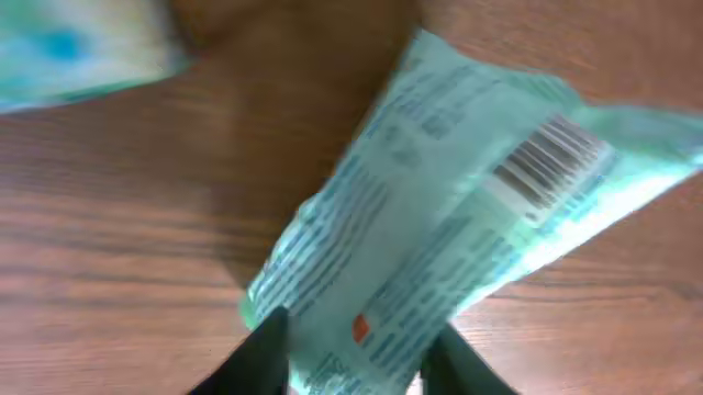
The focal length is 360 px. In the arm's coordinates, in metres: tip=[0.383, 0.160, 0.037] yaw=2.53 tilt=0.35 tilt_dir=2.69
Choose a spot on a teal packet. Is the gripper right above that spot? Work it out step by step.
Teal packet: at (461, 221)
Going straight down, the gripper lands at: (347, 326)
Offset right in the image: about 0.019 m
Offset up in the image: about 0.035 m
Image right, in the arm's axes = (cos(yaw), sin(yaw)) = (cos(2.53), sin(2.53)) = (-0.819, 0.574)
Image up, in the arm's axes = (-sin(yaw), cos(yaw)) = (-0.574, -0.819)
Move = offset right * image right + offset up * image up = 0.019 * (-0.819, 0.574) + 0.035 * (-0.574, -0.819) = (-0.036, -0.018) m
Target = tip + move = (0.383, 0.160) + (-0.036, -0.018) = (0.347, 0.142) m
Distance to move = sqrt((-0.036)^2 + (-0.018)^2) = 0.040 m
Lined up (within 0.02 m)? 0.040 >= 0.02, so no
